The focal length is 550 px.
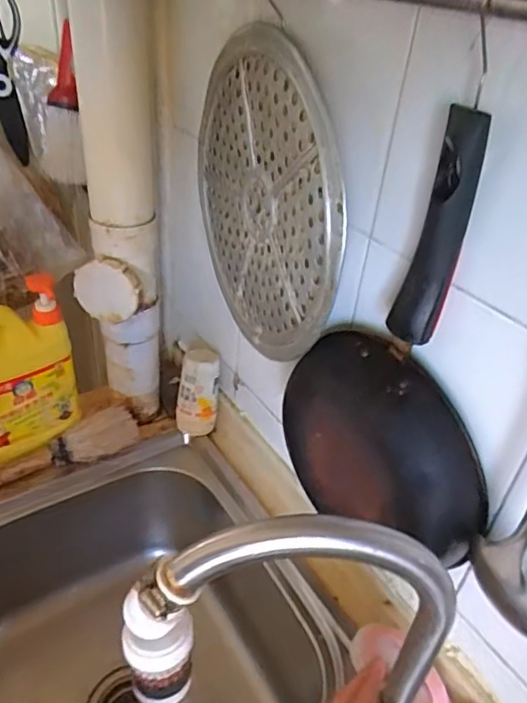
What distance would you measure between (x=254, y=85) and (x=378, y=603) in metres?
0.55

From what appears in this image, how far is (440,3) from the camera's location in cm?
34.1

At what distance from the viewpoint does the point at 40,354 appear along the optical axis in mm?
657

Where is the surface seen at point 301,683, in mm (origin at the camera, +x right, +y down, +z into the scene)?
(52, 450, 743)

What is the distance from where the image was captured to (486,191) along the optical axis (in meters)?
0.36

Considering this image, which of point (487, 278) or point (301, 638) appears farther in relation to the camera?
point (301, 638)

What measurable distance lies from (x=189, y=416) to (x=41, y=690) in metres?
0.41

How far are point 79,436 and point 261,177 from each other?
408 mm

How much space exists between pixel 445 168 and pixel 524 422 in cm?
19.0

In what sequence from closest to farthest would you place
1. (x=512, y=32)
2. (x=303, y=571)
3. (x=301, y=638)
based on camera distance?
(x=512, y=32), (x=303, y=571), (x=301, y=638)

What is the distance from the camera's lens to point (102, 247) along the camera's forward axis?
64.1 centimetres

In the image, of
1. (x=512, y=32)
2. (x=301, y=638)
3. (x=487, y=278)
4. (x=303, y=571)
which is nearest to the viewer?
(x=512, y=32)

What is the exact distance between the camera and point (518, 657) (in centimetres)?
47.1

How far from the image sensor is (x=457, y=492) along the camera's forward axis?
1.444ft

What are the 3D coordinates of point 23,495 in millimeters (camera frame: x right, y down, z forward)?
(-297, 178, 683)

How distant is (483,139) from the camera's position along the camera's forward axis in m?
0.35

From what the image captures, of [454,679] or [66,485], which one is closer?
[454,679]

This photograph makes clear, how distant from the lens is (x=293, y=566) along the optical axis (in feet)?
2.10

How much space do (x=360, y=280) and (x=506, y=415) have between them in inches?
7.08

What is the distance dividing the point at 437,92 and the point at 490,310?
161 millimetres

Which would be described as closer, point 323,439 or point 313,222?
point 313,222

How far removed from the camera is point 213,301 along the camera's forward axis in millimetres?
865

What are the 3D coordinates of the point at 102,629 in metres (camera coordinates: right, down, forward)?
(-0.225, 0.386, 0.768)
